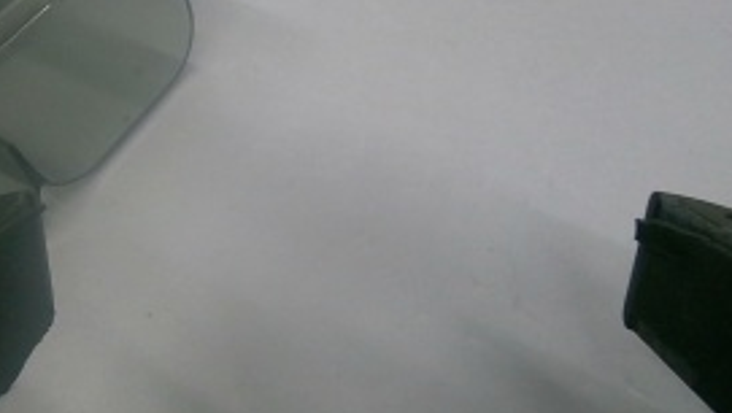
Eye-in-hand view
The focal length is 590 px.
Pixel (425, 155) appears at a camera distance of 144 millimetres.
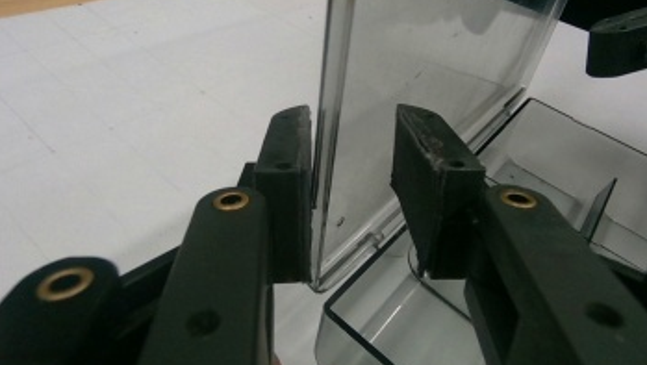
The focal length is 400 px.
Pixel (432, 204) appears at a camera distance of 83 millimetres.
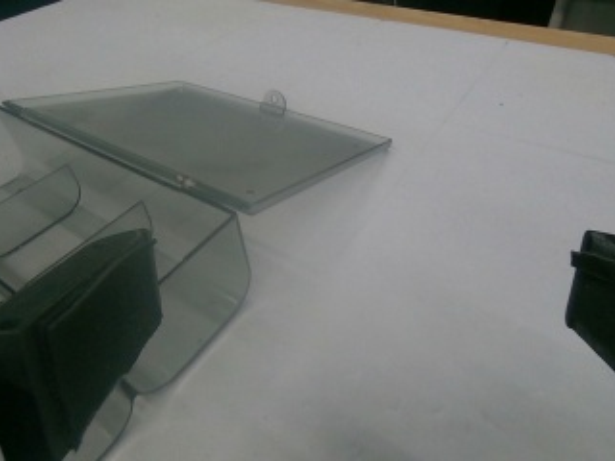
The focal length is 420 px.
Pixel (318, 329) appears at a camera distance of 165 millimetres.
